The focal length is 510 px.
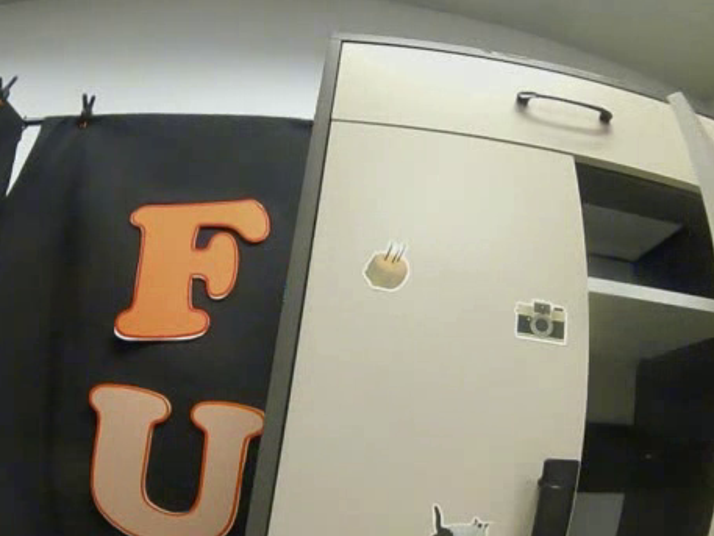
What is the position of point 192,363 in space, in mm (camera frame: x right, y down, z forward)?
(-292, 190, 841)

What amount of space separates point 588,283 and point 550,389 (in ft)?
0.435

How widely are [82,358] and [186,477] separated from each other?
0.323 metres

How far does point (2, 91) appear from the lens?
0.835m

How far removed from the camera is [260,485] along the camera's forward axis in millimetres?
346

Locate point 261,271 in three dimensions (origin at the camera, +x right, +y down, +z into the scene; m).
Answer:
(-0.177, 0.005, 0.923)

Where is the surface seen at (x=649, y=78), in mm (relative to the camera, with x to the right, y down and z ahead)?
(1521, -1145, 2086)

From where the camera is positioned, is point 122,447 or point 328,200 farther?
point 122,447

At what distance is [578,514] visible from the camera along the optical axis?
61.4 cm

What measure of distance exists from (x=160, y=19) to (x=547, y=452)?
85.55 inches

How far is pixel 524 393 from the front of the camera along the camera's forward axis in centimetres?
39.7

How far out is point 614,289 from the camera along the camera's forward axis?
0.460m

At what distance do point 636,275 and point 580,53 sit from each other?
6.029 feet

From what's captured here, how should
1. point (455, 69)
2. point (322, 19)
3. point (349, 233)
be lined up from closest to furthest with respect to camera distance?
point (349, 233) → point (455, 69) → point (322, 19)

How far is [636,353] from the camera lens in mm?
668

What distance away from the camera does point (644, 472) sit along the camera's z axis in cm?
59.6

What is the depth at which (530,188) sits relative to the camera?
49.3cm

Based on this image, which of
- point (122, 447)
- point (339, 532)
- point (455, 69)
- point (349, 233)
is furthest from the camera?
point (122, 447)

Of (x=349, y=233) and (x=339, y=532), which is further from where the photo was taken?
(x=349, y=233)

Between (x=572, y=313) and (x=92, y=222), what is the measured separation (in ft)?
2.995

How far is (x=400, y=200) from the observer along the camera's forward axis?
47.4 cm

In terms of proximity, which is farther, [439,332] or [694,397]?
[694,397]

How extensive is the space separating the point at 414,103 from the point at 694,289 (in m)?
0.473
